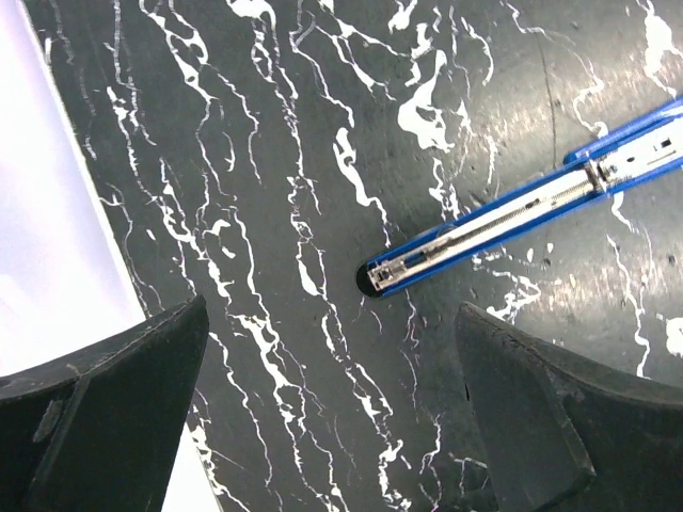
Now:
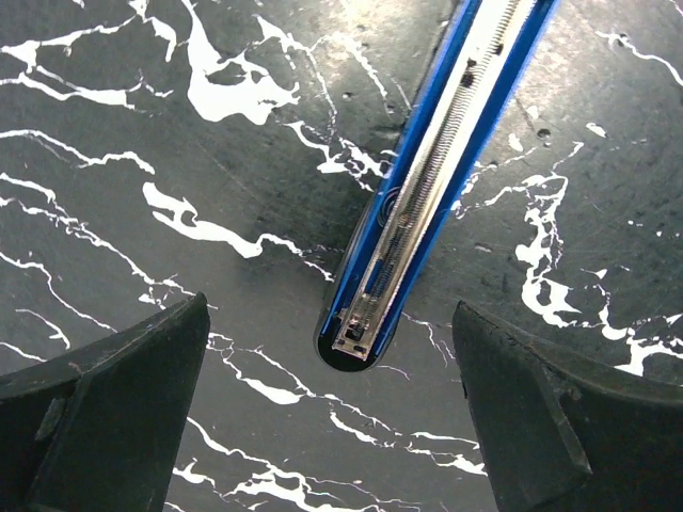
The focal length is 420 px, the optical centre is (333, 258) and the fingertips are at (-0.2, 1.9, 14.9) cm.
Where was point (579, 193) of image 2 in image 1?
[541, 304]
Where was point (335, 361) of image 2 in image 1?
[361, 280]
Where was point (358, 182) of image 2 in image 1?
[441, 211]
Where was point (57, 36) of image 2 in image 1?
[366, 35]
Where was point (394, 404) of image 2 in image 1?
[360, 339]
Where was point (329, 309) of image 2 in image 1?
[375, 257]
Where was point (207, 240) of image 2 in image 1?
[347, 178]
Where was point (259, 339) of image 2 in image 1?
[326, 247]
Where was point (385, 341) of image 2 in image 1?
[391, 291]
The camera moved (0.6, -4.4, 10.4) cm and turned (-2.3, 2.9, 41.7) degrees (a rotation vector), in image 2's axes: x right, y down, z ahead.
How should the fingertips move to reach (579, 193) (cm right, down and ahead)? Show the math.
Match in image 1: (541, 304)
Lens distortion: small
Without the rotation = (541, 304) rotated by (2.3, -2.9, -41.7) degrees = (490, 148)
Shift in x = 490 − 579 = -89 px
Pixels from centre = 490 − 333 = 157 px
Depth = (focal length × move right − pixels from centre × move ahead) / shift = (420 × 0.6 − 157 × 10.4) / (-89) = (252 − 1632.8) / (-89) = -1380.8 / (-89) = 15.5 cm
Right of the camera = (x − centre x) × depth / focal length = (579 − 333) × 15.5 / 420 = 9.1 cm
Down from the camera = (y − centre y) × depth / focal length = (193 − 258) × 15.5 / 420 = -2.4 cm
From the fingertips = (right, down, depth) − fingertips = (9.1, -2.4, 15.5) − (-0.2, 1.9, 14.9) = (9.3, -4.3, 0.6) cm
Is that point where the fingertips would close? no
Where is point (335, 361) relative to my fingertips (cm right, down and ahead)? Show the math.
Match in image 1: (361, 280)
Lens distortion: small
Without the rotation = (361, 280) rotated by (2.3, -2.9, -41.7) degrees = (343, 248)
Shift in y = 248 − 361 = -113 px
Pixels from centre = 248 − 258 = -10 px
Depth = (focal length × move down − pixels from centre × move ahead) / shift = (420 × (-4.4) − (-10) × 10.4) / (-113) = (-1848 − (-104)) / (-113) = -1744 / (-113) = 15.4 cm
Right of the camera = (x − centre x) × depth / focal length = (335 − 333) × 15.4 / 420 = 0.1 cm
Down from the camera = (y − centre y) × depth / focal length = (361 − 258) × 15.4 / 420 = 3.8 cm
From the fingertips = (right, down, depth) − fingertips = (0.1, 3.8, 15.4) − (-0.2, 1.9, 14.9) = (0.3, 1.9, 0.5) cm
Is that point where the fingertips would close? maybe
